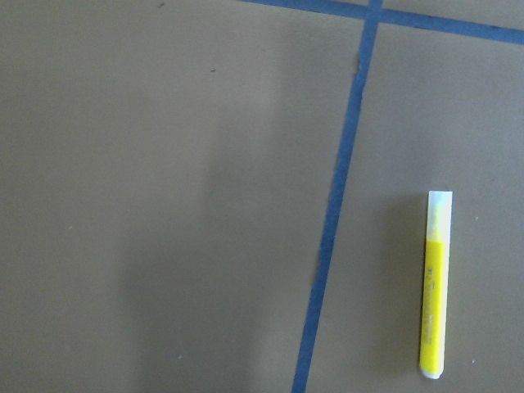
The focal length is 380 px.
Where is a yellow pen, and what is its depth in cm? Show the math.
Location: (439, 201)
Endpoints: (430, 377), (440, 192)
Size in the image = √((440 - 430)² + (377 - 192)²) = 185 px
True size ≈ 13.2 cm
Depth = focal length × true size / size in the image = 380 × 13.2 / 185 = 27.1 cm
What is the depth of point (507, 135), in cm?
27.5
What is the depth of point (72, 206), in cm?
29.5
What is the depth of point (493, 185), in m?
0.276
